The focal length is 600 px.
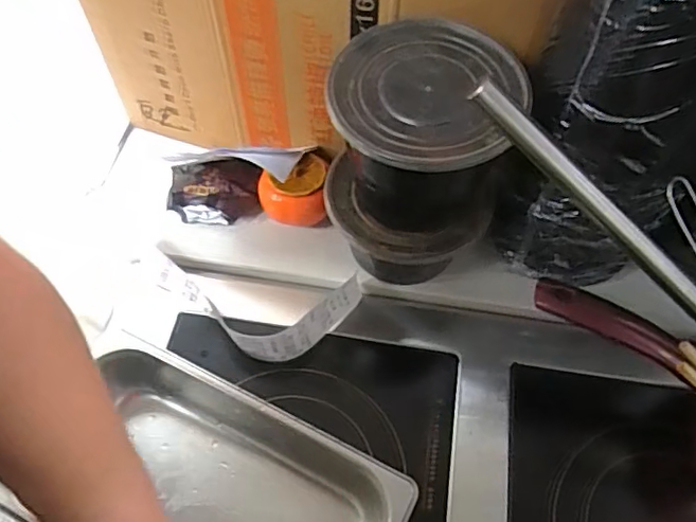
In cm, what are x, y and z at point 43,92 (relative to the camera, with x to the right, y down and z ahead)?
(-60.2, -33.3, 121.8)

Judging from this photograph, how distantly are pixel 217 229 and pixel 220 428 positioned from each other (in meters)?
0.23

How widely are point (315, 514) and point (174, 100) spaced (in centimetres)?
48.1

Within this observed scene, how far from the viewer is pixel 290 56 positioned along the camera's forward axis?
605 mm

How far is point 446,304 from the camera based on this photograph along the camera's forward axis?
0.67m

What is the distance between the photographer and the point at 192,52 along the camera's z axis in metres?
0.64

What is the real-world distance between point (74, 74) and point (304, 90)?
0.75 metres

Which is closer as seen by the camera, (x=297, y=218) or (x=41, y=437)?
(x=41, y=437)

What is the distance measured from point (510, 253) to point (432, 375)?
9.78 inches

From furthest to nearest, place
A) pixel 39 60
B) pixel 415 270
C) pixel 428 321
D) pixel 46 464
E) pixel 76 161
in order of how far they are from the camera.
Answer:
1. pixel 76 161
2. pixel 39 60
3. pixel 428 321
4. pixel 415 270
5. pixel 46 464

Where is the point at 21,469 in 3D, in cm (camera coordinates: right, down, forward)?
(-17.2, 11.1, 31.9)

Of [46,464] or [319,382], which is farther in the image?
[319,382]

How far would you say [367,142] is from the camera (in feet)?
1.60

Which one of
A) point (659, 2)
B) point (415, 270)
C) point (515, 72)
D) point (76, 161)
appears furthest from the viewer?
point (76, 161)

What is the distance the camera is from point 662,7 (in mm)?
389

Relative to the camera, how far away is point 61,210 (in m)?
1.34

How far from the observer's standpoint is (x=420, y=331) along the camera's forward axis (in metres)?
0.73

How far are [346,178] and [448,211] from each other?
10.9 centimetres

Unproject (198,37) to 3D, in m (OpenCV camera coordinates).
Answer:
(-0.149, -0.224, 0.614)

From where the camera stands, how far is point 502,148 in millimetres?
470

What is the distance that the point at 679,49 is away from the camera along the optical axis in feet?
1.32

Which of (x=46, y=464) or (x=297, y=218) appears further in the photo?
(x=297, y=218)

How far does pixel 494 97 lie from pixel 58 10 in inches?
38.17
